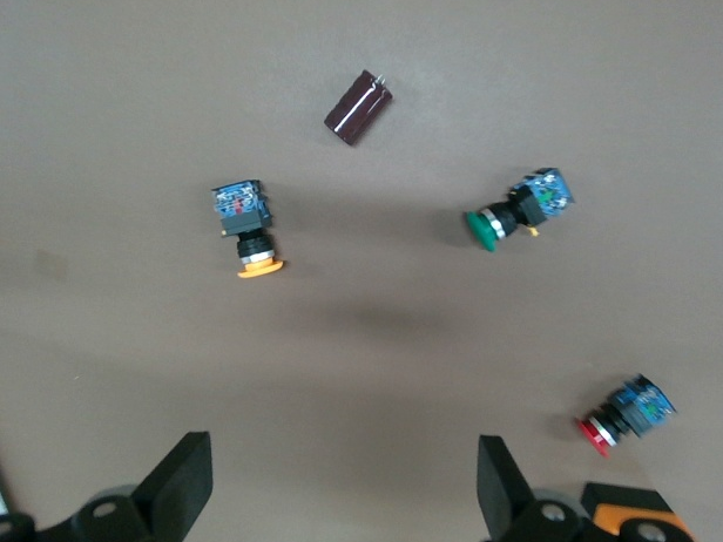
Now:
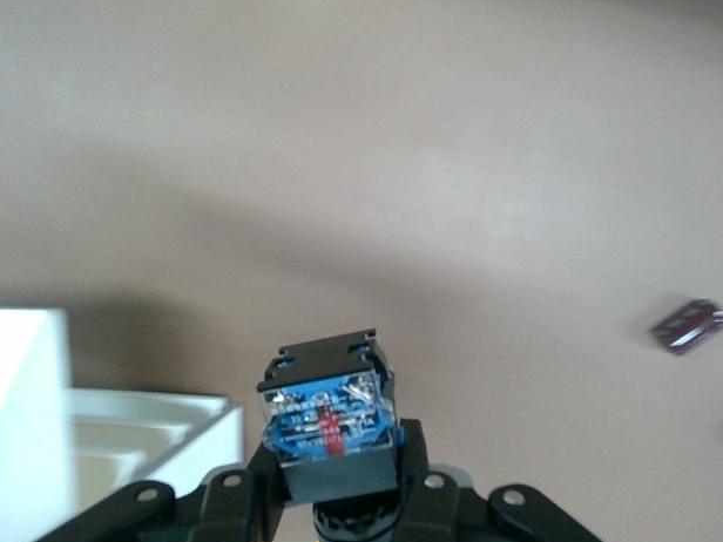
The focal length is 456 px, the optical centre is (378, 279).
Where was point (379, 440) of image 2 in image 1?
moved
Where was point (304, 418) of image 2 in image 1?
moved
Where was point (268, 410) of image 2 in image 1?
moved
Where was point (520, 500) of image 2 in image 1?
on the gripper
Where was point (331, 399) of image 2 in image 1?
moved
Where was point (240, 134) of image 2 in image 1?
out of view
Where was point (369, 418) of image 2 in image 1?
moved
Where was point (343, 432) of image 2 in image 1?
moved
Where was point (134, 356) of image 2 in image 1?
out of view
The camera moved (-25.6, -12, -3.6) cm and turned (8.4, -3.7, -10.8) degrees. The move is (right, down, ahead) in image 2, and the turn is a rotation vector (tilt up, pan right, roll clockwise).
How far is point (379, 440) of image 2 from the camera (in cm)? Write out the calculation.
In image 1: it moved, so can't triangulate
Depth by eye: about 13.2 cm
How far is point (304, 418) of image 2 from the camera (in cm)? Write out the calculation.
In image 1: it moved, so can't triangulate
Depth by eye: about 13.0 cm
